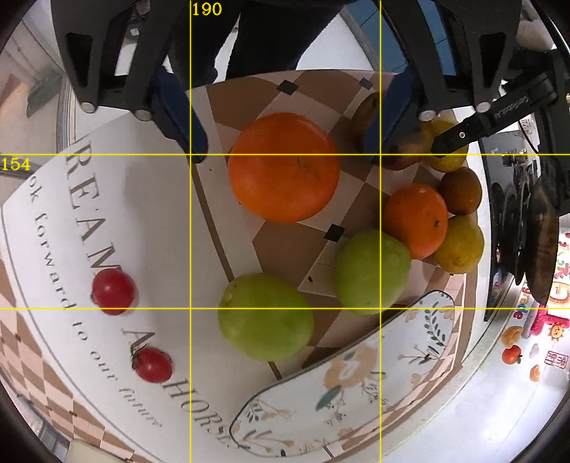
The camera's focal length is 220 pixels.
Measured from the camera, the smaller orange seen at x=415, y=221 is 0.142 metres away.
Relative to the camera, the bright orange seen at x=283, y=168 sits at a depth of 0.109 metres.
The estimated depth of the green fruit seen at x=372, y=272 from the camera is 0.126 metres.
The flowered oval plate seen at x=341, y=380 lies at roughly 0.170 metres from the camera.
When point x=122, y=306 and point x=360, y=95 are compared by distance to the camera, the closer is point x=122, y=306.
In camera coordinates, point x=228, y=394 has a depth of 0.145 metres.
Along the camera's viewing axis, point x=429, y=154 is 0.159 metres out.
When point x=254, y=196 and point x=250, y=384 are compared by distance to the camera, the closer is point x=254, y=196.
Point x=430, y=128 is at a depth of 0.119 metres.
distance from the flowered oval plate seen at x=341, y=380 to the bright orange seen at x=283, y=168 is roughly 0.202 metres
